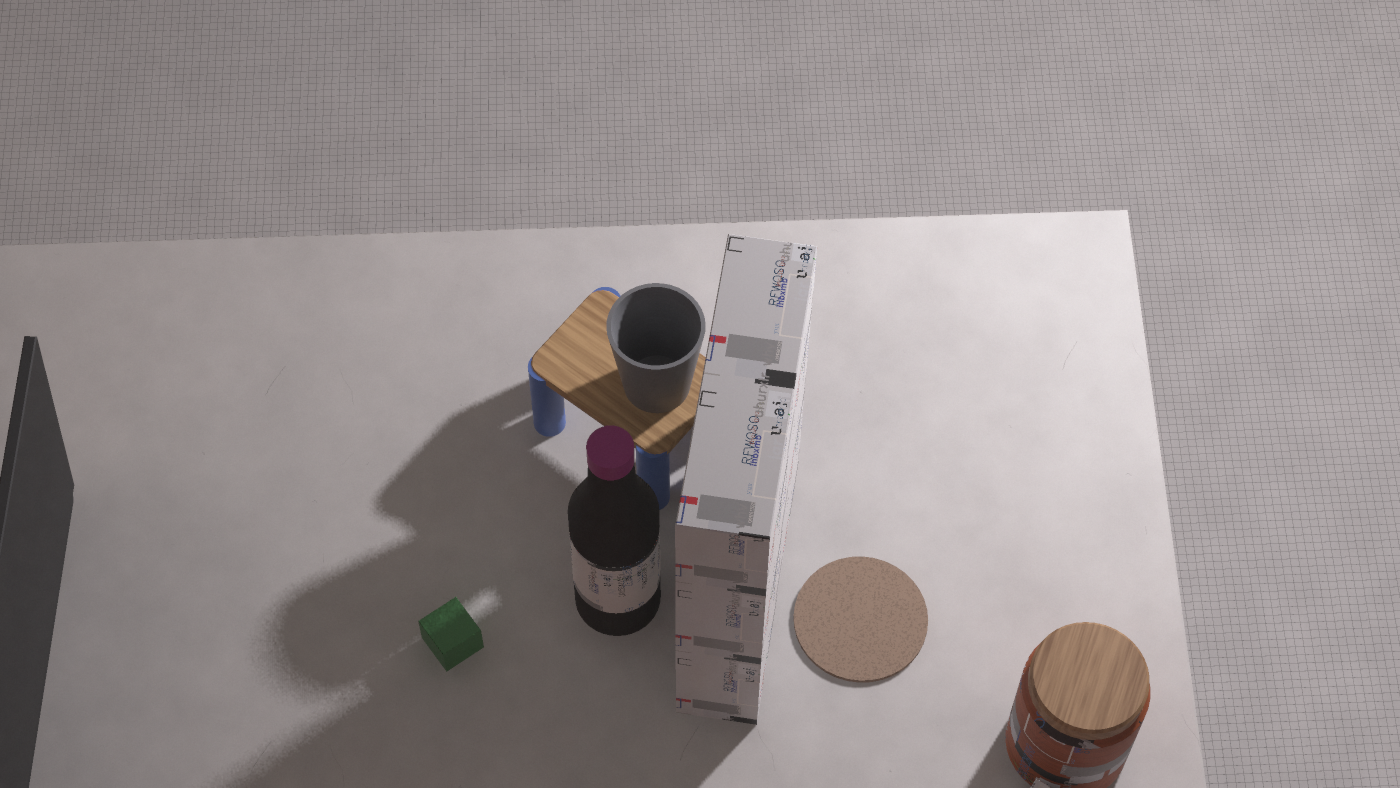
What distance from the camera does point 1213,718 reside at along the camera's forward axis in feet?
8.420

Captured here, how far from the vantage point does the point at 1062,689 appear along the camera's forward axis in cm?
168.8

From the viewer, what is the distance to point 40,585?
5.795ft

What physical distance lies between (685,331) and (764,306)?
19.3 centimetres

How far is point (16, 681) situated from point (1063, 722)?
2.202 feet

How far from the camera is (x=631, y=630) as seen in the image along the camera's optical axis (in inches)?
72.05

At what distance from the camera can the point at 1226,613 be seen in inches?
103.09

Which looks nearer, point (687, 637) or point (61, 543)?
point (687, 637)

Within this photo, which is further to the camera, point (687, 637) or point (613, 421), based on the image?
point (613, 421)

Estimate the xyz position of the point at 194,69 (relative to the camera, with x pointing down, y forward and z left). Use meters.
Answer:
(-0.358, 2.917, 0.557)

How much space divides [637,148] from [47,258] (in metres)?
1.004

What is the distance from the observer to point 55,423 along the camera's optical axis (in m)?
1.779

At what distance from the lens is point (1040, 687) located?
1.688 meters

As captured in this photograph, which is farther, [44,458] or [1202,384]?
[1202,384]

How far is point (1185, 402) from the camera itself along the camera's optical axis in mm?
2729

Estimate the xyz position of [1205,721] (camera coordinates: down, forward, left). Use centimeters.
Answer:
(31.8, 256.5, -49.0)

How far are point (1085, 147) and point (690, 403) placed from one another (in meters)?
1.168
